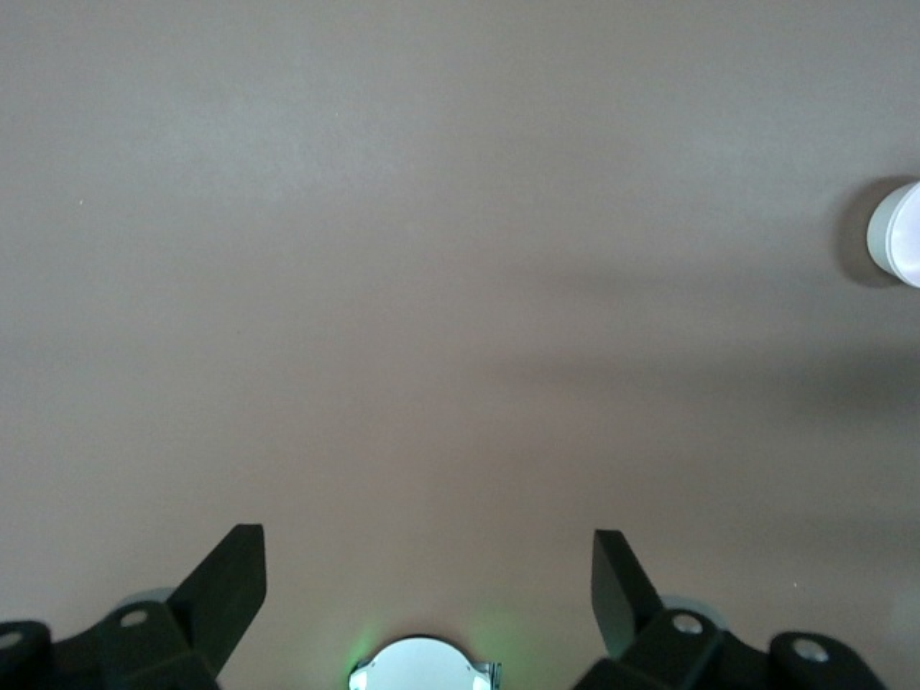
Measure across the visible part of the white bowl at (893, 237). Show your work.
Actual size ≈ 8.6 cm
Edge pixels: (893, 191), (893, 273)
Size in pixels = 273 - 191 = 82 px
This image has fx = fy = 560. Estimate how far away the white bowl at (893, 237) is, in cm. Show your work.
Distance from the camera = focal length · actual size / size in pixels = 560 · 8.6 / 82 = 58.7 cm
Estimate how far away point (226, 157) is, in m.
0.570
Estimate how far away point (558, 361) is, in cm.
63.1
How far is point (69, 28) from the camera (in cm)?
53.7
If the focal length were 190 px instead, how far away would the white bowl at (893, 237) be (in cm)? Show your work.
Distance from the camera = focal length · actual size / size in pixels = 190 · 8.6 / 82 = 19.9 cm
